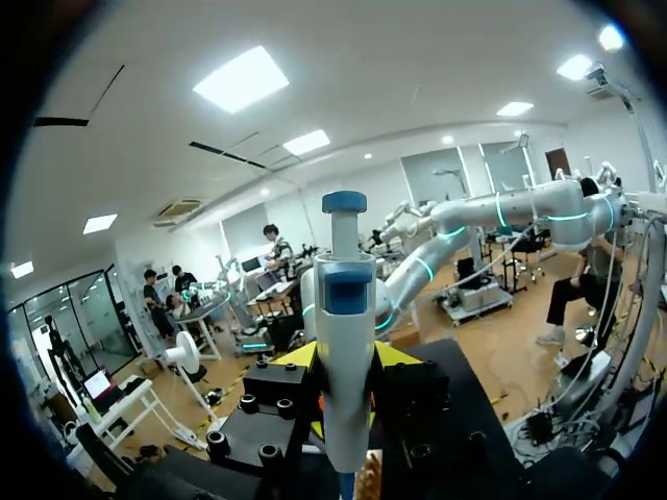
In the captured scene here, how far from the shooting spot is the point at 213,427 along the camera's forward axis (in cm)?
129.7

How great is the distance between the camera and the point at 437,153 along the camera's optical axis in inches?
187.80

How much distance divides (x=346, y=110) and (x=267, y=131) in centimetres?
97.5

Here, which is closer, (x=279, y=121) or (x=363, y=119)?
(x=279, y=121)

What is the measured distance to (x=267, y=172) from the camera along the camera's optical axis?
3655 mm

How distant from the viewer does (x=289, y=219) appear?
5.56 metres

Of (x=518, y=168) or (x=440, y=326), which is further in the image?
(x=518, y=168)

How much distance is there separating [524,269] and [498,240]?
114.0cm

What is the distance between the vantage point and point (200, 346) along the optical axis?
3.06 metres

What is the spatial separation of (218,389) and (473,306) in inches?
117.74

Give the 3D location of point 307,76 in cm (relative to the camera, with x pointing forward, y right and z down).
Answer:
(136.5, -30.1, -155.0)

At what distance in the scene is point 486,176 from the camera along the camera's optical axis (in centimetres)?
470.8

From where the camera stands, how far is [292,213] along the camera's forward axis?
5511 millimetres

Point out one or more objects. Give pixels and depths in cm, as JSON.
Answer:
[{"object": "pipette", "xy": [344, 302], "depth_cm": 8.5}]

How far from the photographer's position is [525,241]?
216.7cm

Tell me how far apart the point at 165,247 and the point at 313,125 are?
429.9cm

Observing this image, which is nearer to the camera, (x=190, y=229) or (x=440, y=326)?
(x=440, y=326)

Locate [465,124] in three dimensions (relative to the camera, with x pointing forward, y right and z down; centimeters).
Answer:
(313.0, 229.2, -257.3)
